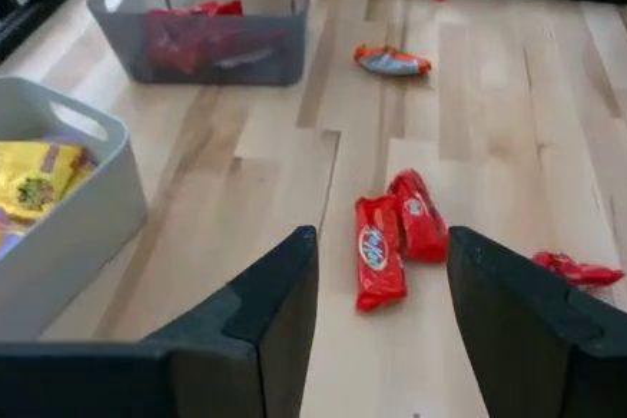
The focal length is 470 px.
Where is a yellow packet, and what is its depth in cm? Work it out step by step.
Position in the image: (15, 172)
Endpoints: (14, 217), (22, 142)
Size in pixels = sqrt((22 - 14)**2 + (217 - 142)**2) = 75 px
True size ~ 5.4 cm
Distance from the camera = focal length * true size / size in pixels = 470 * 5.4 / 75 = 33.8 cm
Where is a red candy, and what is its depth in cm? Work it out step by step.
Position in the image: (381, 288)
Endpoints: (359, 254), (400, 253)
Size in pixels = sqrt((400 - 359)**2 + (254 - 253)**2) = 41 px
True size ~ 2.9 cm
Distance from the camera = focal length * true size / size in pixels = 470 * 2.9 / 41 = 33.2 cm
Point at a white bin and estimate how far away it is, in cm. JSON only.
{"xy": [5, 305], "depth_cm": 25.6}
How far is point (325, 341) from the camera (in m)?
0.296
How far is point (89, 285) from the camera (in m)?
0.317
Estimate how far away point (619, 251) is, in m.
0.344
